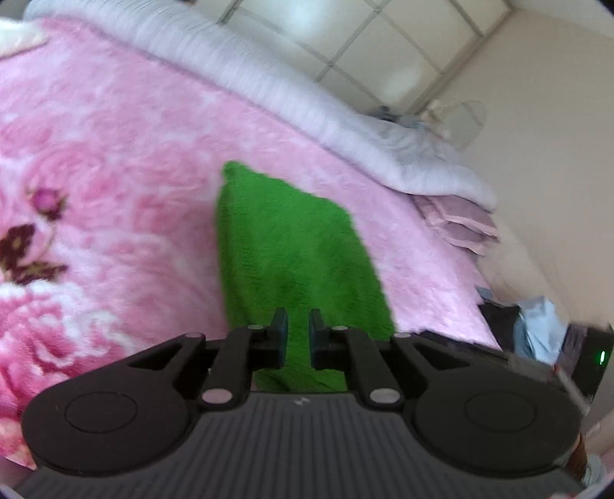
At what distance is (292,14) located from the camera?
1510 mm

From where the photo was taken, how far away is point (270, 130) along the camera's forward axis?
25.76 inches

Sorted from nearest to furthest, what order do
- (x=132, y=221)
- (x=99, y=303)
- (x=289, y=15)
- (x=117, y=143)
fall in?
(x=99, y=303), (x=132, y=221), (x=117, y=143), (x=289, y=15)

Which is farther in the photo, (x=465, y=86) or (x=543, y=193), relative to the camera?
(x=465, y=86)

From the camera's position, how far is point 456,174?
1.01 metres

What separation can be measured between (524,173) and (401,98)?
1.24 meters

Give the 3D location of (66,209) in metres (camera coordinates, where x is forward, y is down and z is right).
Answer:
(0.187, -0.037, -0.203)

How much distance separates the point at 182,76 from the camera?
1.858 feet

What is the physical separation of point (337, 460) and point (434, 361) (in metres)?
0.05

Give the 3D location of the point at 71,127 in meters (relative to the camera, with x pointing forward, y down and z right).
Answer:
(0.245, -0.152, -0.280)

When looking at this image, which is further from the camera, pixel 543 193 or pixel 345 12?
pixel 345 12

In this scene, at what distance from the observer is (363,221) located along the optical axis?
0.63m

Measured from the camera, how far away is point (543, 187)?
3.738ft

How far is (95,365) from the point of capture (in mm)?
137

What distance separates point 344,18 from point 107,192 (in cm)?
214.2

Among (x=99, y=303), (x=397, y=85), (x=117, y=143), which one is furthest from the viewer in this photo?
(x=397, y=85)

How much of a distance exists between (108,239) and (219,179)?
0.674 feet

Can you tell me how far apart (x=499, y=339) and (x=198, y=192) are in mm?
913

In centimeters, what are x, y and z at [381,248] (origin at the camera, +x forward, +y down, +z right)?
(58.9, -0.7, 16.8)

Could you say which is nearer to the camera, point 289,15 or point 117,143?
point 117,143

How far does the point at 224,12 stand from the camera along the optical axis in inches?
55.84

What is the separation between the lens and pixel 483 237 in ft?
3.82

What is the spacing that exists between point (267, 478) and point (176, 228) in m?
0.27
